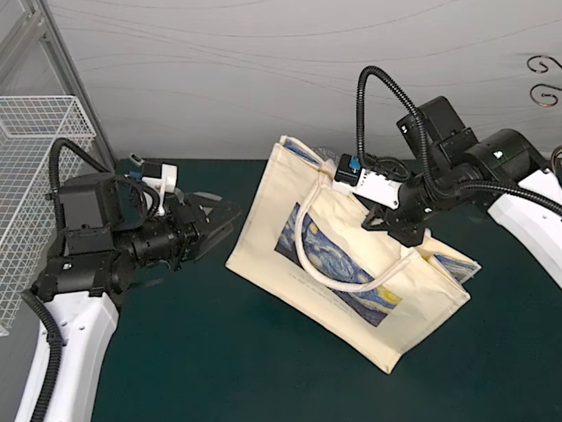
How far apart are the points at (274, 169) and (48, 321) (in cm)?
38.9
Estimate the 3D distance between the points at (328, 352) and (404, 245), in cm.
31.4
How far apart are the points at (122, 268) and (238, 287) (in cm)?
38.2
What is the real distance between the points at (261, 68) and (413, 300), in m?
0.61
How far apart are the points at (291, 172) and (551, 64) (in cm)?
55.4
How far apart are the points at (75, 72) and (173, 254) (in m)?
0.62
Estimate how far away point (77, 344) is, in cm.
47.7
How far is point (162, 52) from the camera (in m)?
1.02
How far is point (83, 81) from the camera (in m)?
1.09
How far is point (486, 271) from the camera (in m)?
0.72
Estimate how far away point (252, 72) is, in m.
1.06
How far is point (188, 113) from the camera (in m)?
1.15
